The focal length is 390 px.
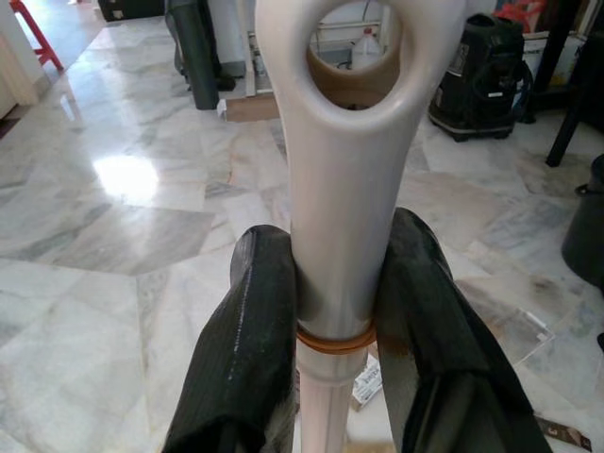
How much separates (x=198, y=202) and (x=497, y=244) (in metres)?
0.955

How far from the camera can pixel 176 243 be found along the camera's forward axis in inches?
46.07

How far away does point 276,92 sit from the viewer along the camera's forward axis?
0.204 ft

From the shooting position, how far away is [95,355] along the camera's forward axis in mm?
907

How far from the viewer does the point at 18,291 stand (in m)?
1.058

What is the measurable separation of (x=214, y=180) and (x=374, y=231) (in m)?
1.381

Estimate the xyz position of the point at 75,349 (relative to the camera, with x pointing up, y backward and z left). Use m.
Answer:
(-0.297, -0.920, 0.561)

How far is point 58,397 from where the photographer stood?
0.839 meters

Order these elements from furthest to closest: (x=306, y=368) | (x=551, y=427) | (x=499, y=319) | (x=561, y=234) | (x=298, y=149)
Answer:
(x=561, y=234) > (x=499, y=319) > (x=551, y=427) > (x=306, y=368) > (x=298, y=149)

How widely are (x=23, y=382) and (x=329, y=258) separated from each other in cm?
108.4

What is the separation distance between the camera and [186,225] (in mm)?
1226

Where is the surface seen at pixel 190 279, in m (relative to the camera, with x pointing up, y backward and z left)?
(-0.147, -1.061, 0.325)

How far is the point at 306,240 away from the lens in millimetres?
76

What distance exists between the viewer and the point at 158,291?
103.6 centimetres

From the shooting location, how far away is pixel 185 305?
99.8 centimetres

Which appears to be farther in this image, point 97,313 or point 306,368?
point 97,313

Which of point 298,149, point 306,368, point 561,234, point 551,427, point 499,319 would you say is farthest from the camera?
point 561,234

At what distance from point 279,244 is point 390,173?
0.098 feet

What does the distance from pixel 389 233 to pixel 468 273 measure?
1.047m

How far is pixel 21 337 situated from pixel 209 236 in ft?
1.764

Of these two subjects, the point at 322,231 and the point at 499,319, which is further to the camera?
the point at 499,319

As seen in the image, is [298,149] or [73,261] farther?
[73,261]

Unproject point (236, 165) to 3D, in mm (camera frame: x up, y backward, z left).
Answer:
(235, -1462, 270)
